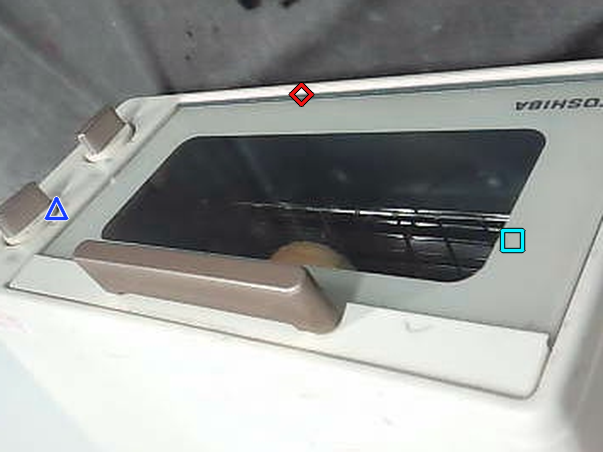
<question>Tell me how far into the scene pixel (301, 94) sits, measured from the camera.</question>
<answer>Roughly 17.8 inches.</answer>
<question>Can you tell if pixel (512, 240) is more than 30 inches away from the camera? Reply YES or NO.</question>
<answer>NO.</answer>
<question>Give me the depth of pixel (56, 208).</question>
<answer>Roughly 17.9 inches.</answer>
